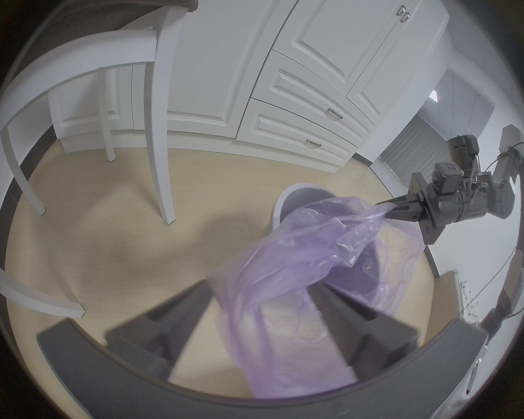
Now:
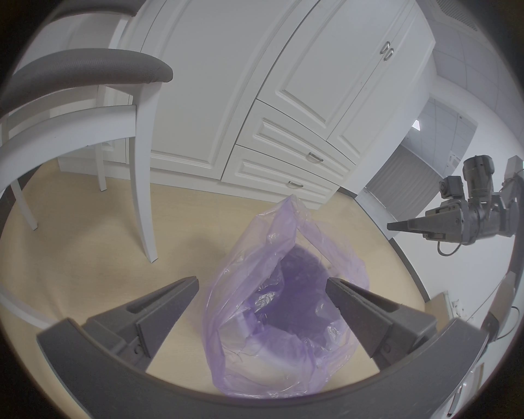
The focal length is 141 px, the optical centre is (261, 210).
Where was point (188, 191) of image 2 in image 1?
[201, 152]
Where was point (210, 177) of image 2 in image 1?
[225, 136]
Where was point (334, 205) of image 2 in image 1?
[350, 170]
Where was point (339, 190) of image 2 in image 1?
[354, 156]
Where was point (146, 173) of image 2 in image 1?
[163, 108]
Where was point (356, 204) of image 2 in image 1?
[371, 172]
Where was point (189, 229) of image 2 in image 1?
[206, 189]
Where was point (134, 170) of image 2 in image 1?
[151, 103]
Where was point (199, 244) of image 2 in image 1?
[218, 203]
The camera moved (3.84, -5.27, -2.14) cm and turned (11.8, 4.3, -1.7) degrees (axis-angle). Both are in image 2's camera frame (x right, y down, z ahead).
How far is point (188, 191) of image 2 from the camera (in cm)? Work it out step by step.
Match in image 1: (201, 152)
Lens distortion: too large to triangulate
Depth ≈ 59.4 cm
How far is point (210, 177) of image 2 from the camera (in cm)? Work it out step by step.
Match in image 1: (225, 136)
Lens distortion: too large to triangulate
Depth ≈ 59.5 cm
